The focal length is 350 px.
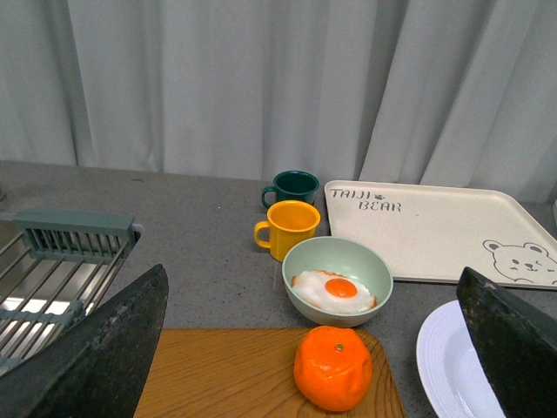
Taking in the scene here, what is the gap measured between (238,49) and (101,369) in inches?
23.56

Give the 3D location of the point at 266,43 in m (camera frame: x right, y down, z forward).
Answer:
(-0.019, -0.288, 0.582)

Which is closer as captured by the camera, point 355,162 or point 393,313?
point 393,313

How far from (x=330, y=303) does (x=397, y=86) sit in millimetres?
395

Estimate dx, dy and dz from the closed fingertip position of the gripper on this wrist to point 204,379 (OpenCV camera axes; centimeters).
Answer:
(-8.4, 14.7, 24.5)

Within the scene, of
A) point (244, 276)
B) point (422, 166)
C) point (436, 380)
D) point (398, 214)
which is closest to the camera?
point (436, 380)

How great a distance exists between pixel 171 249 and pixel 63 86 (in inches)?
16.10

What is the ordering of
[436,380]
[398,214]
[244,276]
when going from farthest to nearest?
[398,214] > [244,276] > [436,380]

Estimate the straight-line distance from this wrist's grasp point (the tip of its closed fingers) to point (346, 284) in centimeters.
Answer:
36.7

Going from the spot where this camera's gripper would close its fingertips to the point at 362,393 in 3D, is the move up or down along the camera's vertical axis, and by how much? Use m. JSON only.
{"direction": "down", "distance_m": 0.144}

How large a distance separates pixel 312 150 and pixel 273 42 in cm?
20.6

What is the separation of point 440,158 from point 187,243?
498mm

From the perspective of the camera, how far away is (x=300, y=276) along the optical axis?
0.46 meters

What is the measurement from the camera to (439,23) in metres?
0.54

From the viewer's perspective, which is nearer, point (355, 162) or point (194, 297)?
point (194, 297)

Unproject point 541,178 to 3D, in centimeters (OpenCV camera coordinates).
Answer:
(52.7, -7.0, 68.7)

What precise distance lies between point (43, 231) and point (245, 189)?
360 mm

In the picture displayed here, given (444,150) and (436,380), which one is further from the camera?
(444,150)

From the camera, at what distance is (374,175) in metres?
0.70

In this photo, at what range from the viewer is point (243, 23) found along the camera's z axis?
1.831ft

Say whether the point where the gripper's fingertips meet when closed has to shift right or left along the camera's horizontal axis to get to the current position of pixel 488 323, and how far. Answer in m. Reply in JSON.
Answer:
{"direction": "right", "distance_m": 0.042}

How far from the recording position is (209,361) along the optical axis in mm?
363

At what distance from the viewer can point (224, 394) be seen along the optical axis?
33.6 cm

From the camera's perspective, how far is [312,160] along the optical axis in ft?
2.27

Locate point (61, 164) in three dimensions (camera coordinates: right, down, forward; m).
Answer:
(-0.464, -0.107, 0.738)

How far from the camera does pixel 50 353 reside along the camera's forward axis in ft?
0.21

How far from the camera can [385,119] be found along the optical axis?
0.63 m
